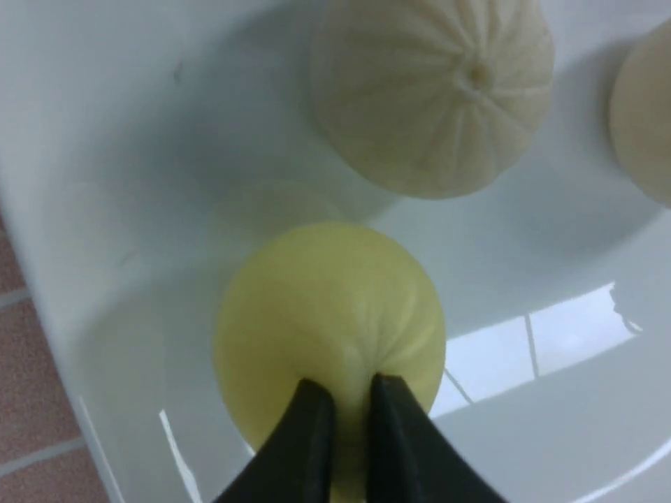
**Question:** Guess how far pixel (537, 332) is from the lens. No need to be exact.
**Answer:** 0.18m

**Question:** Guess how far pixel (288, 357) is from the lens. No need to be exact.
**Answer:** 0.11m

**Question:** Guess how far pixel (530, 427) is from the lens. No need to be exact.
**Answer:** 0.19m

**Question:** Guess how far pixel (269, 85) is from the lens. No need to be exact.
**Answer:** 0.14m

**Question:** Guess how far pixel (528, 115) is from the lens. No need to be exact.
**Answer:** 0.13m

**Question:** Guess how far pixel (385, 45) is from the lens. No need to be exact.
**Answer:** 0.12m

